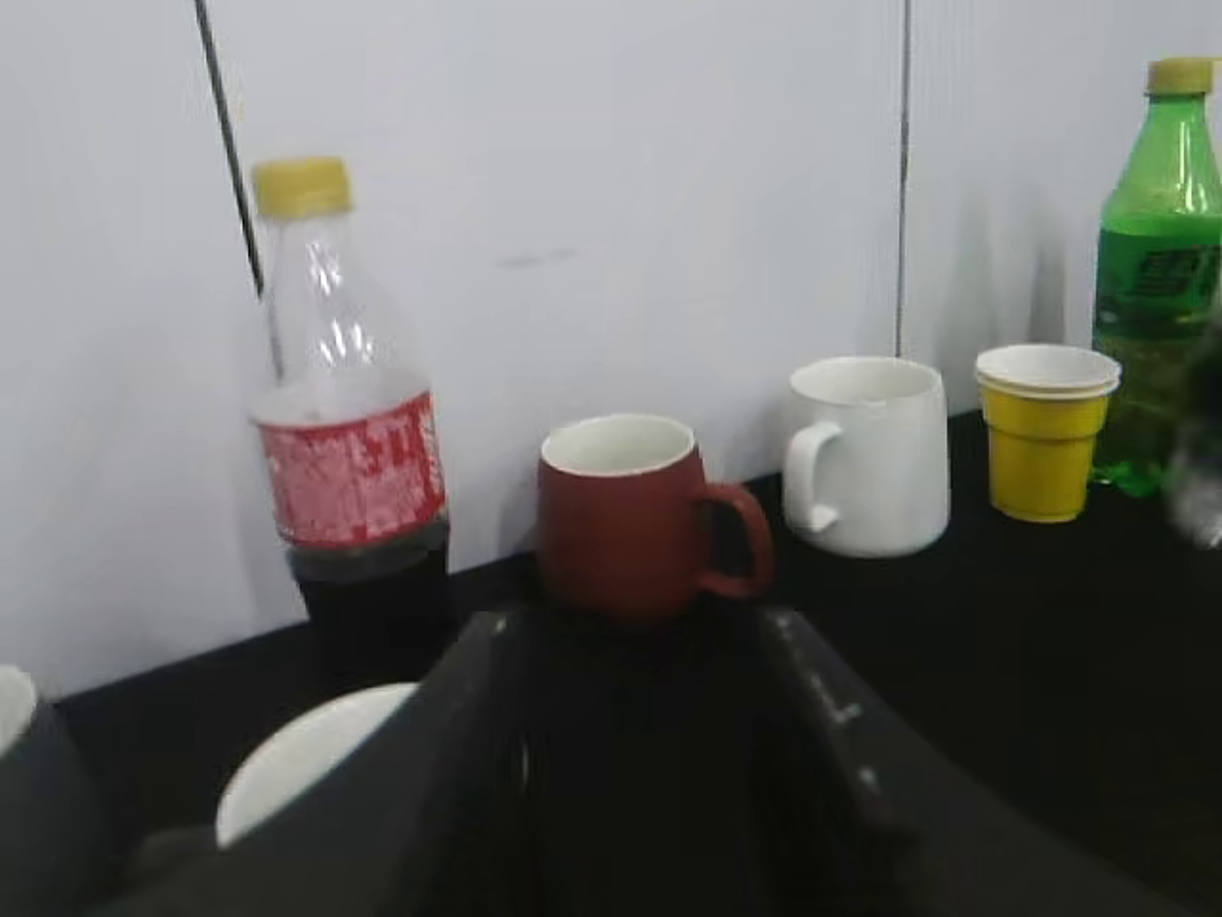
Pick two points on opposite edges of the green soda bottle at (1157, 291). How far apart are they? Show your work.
Actual span ≈ 24.1 cm
Opposite edges: (1144, 494), (1172, 59)
Apparent span = √((1172 − 1144)² + (494 − 59)²) = 436 px
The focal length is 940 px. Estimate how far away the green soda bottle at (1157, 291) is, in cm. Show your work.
Distance from the camera = focal length × actual span / apparent span = 940 × 24.1 / 436 = 52.0 cm
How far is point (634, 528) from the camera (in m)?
0.451
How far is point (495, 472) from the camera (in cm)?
53.2
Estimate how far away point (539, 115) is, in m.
0.486
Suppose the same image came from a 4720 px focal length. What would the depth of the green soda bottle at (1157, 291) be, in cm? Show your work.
Distance from the camera = focal length × actual span / apparent span = 4720 × 24.1 / 436 = 260.9 cm
